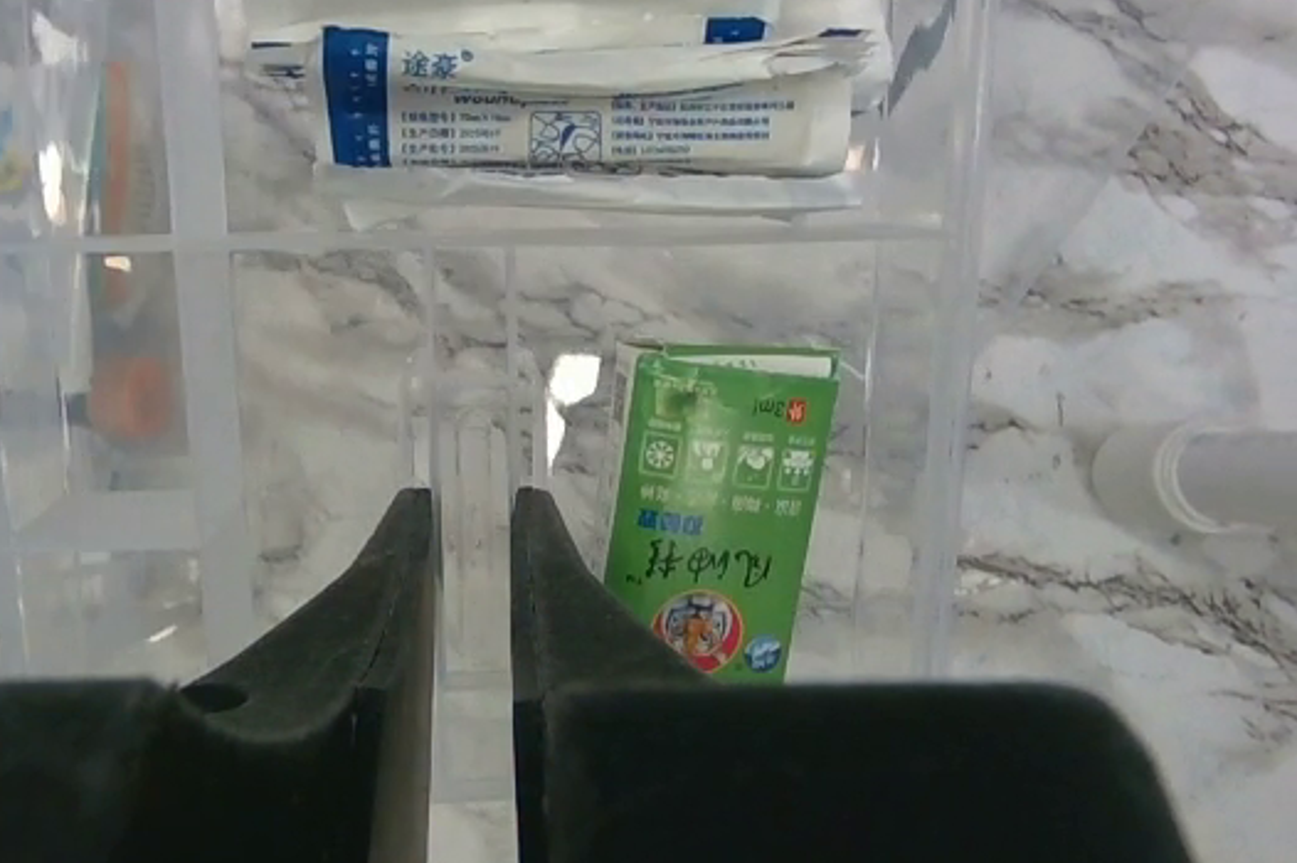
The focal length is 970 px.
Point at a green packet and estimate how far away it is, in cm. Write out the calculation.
Position in the image: (716, 452)
Opposite edges: (603, 494), (811, 519)
Size in pixels = sqrt((811 - 603)**2 + (519 - 494)**2) = 209 px
True size ~ 3.5 cm
Distance from the camera = focal length * true size / size in pixels = 970 * 3.5 / 209 = 16.2 cm
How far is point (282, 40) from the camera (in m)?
0.15
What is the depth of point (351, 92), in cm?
14.5
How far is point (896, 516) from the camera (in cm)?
32.5
